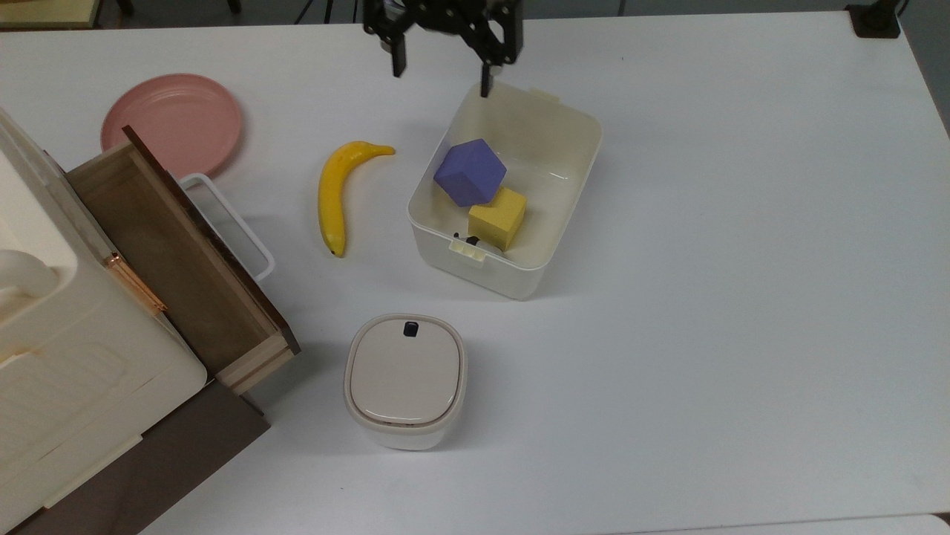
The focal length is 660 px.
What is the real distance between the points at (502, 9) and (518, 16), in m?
0.028
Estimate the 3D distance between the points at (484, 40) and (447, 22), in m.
0.037
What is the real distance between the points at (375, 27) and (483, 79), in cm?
11.3
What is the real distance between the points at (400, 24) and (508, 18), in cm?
10.3
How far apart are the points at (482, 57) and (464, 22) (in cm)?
3.8
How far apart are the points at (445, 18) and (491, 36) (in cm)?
4.7
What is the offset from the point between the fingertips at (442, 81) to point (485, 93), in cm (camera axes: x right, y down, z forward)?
4.3, 1.7, -1.8
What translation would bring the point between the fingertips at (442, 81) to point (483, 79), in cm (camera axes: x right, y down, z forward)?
4.0, 0.7, -3.0
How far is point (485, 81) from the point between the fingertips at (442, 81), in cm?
5.2
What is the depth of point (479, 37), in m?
0.598
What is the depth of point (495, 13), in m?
0.581
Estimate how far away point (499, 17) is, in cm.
57.6
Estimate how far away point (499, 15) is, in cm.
57.7
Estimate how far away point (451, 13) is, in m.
0.577
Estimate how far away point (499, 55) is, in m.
0.609
